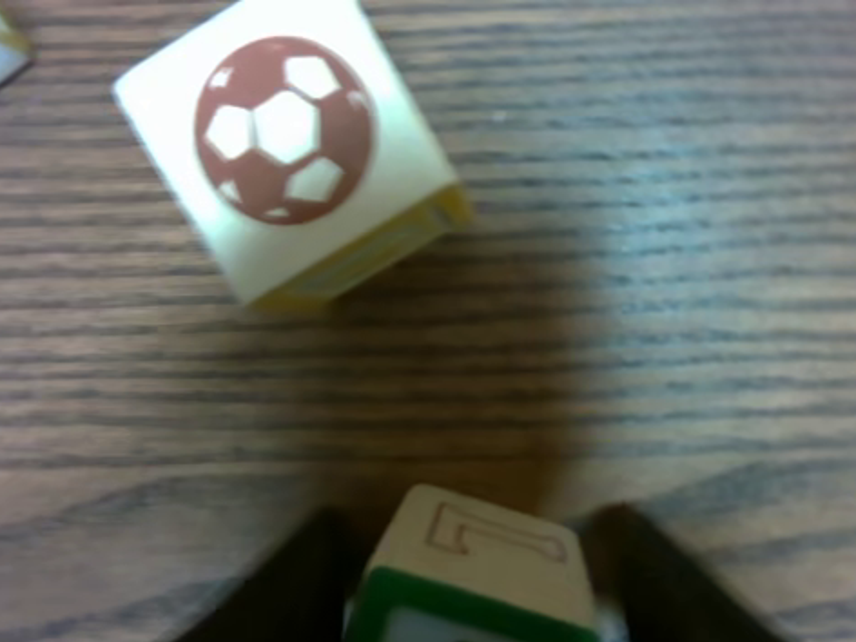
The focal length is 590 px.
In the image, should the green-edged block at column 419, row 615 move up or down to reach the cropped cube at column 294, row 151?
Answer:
up
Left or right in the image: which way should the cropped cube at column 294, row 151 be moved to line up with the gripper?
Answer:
right
